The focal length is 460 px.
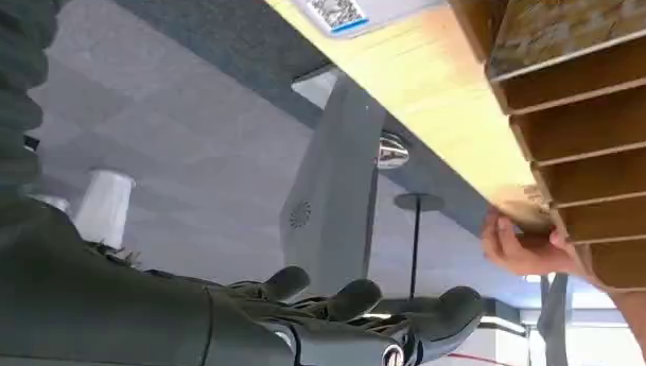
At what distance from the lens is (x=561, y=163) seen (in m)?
0.219

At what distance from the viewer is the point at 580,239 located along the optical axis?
0.222 metres

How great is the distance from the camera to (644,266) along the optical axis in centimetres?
22.3

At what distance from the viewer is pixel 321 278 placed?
4.292ft

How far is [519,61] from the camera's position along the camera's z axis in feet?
0.376
